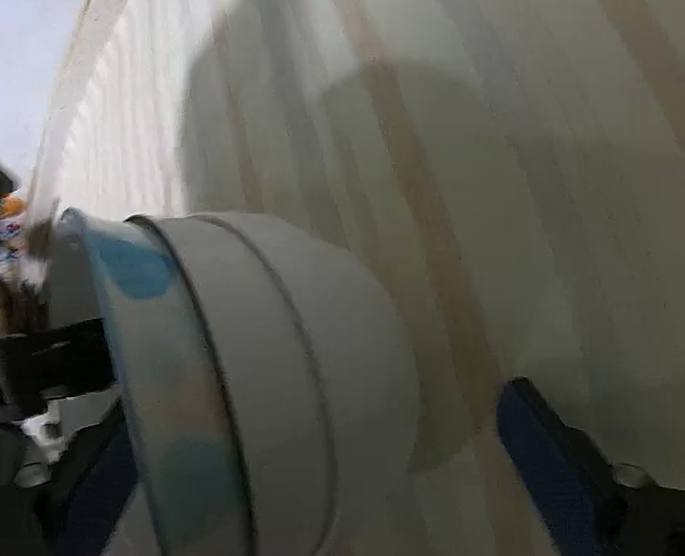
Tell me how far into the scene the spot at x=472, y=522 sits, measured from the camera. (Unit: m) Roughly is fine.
0.14m
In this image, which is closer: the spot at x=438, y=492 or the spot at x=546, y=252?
the spot at x=546, y=252
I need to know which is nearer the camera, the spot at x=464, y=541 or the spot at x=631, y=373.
the spot at x=631, y=373
